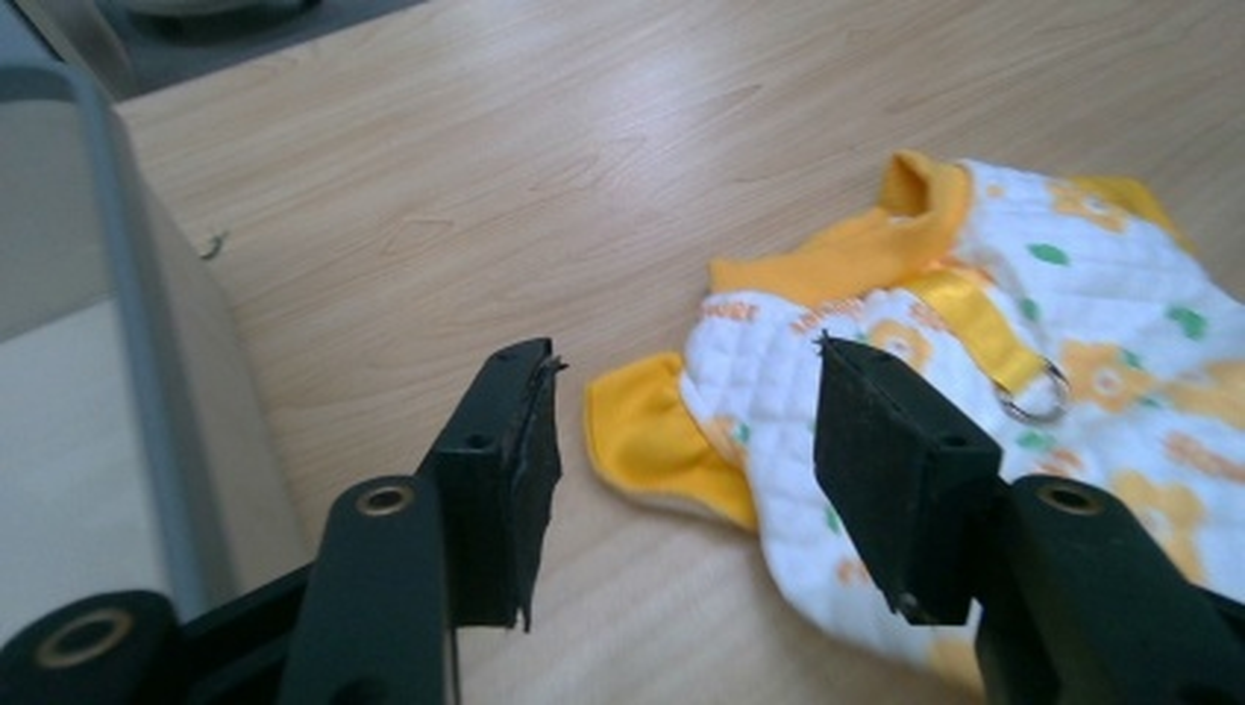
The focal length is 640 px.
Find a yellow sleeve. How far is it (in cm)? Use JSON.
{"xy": [647, 433], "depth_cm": 19.8}
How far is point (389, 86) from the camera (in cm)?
33.0
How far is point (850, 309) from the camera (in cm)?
20.8
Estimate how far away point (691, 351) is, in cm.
20.7
